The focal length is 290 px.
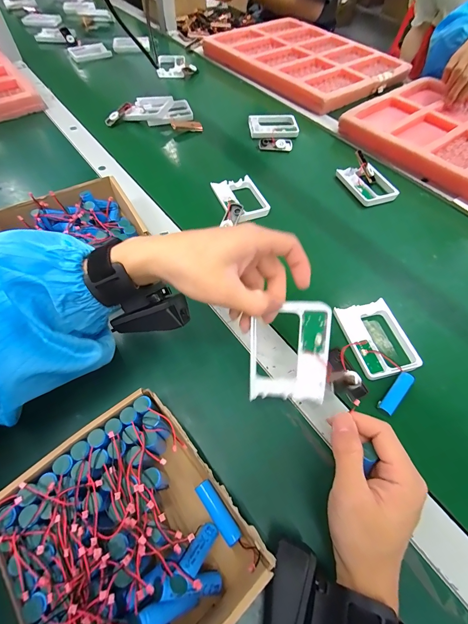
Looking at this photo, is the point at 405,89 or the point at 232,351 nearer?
the point at 232,351

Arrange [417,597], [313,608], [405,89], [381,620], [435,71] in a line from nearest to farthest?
1. [381,620]
2. [313,608]
3. [417,597]
4. [405,89]
5. [435,71]

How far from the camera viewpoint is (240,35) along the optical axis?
0.826 meters

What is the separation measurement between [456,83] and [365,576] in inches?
33.02

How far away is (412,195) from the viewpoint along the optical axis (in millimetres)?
509

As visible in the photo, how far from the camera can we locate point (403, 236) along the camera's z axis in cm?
45.8

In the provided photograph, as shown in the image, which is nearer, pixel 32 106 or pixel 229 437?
pixel 229 437

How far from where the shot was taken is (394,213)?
488 mm

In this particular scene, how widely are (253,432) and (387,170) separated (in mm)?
528

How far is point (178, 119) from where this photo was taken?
1.971 feet

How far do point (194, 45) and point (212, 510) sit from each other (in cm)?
109.3

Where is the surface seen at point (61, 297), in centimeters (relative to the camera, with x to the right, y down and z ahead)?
(-12.7, -1.1, 21.7)

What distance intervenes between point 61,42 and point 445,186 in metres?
1.047

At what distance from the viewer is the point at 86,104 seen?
893mm

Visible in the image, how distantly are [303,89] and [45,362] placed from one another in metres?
0.737

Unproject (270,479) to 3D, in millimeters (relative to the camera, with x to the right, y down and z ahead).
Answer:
(35, 159, 278)

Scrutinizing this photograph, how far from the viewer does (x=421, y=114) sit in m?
0.602

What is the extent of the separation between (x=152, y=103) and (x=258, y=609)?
2.606 feet

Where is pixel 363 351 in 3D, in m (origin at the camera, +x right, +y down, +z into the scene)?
(0.148, 0.045, 0.336)

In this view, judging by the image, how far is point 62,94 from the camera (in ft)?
2.857

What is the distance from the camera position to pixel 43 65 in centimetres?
81.8

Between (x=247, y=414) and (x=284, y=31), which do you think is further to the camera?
(x=284, y=31)

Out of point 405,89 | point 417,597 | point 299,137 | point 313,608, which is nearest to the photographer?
point 313,608
